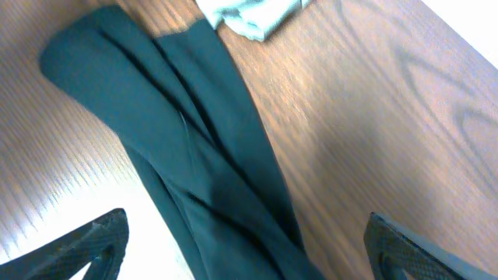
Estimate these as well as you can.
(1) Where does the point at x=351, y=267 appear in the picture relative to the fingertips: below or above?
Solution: In the picture, the point at x=351, y=267 is below the fingertips.
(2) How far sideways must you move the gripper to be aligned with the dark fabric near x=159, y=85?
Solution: 83 millimeters left or so.
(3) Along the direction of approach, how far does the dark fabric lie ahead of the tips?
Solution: Around 165 millimeters forward.
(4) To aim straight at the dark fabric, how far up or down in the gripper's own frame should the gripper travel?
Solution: 18 millimeters up relative to the gripper axis.
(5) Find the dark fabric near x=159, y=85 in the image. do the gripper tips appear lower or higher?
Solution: In the image, the gripper tips appear lower than the dark fabric near x=159, y=85.
